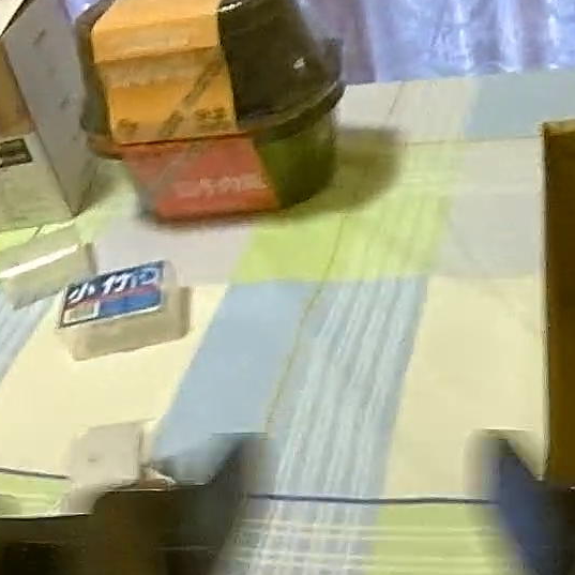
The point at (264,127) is 8.8 centimeters above the table.
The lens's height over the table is 34.3 centimeters.
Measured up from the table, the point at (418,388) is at 0.0 centimeters.
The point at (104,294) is 2.9 centimeters above the table.
